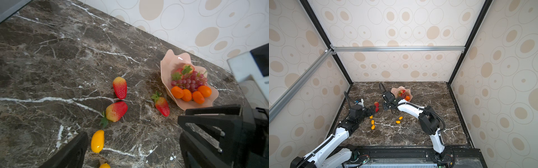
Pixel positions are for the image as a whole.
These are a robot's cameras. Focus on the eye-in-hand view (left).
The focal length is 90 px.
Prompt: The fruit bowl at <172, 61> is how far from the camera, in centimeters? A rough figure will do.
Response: Around 38 cm

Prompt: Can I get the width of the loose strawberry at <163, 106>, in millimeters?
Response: Around 36 mm

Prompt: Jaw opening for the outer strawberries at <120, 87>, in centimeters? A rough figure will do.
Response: Around 4 cm

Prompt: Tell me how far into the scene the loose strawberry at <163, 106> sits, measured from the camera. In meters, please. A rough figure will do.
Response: Around 0.28 m

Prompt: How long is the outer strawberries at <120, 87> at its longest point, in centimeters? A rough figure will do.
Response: Around 6 cm

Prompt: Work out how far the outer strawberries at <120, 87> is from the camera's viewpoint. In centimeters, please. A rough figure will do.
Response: Around 26 cm

